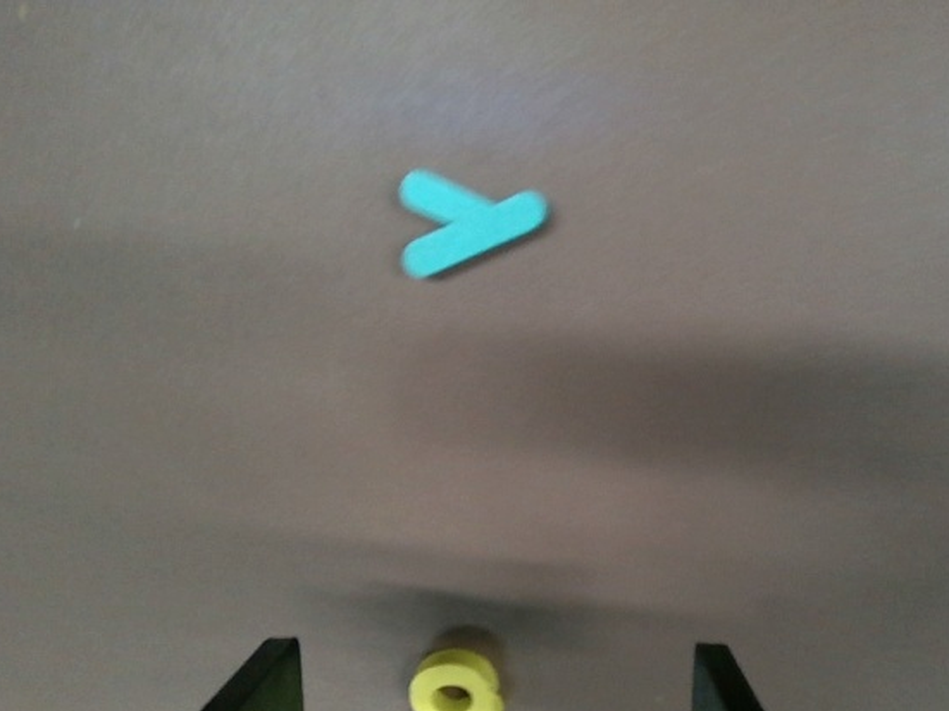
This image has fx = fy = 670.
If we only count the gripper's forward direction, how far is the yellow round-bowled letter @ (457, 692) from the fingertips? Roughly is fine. 0.03 meters
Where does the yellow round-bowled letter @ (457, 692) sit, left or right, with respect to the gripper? left
